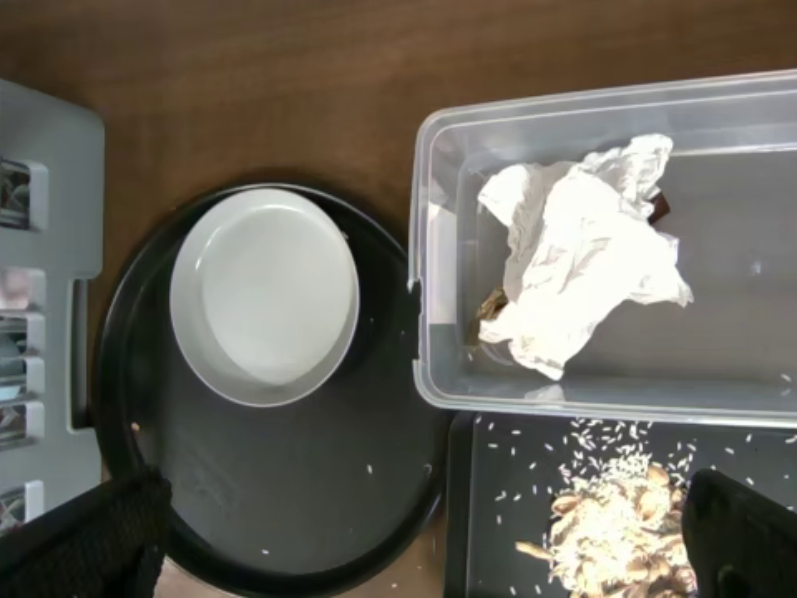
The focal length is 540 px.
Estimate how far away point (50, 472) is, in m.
0.487
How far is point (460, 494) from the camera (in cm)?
42.2
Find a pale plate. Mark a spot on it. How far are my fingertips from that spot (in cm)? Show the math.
Where the fingertips would meet: at (422, 495), depth ≈ 9.5 cm
Pale plate: at (264, 283), depth ≈ 48.4 cm
Ahead = object depth − fingertip depth = 48.4 − 9.5 = 38.9 cm
Right of the fingertips ≈ -14.2 cm
Down from the fingertips ≈ -4.8 cm
Straight-line distance = √(ahead² + right² + down²) = √(38.9² + (-14.2)² + (-4.8)²) = 41.7 cm
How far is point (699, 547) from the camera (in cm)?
9.0
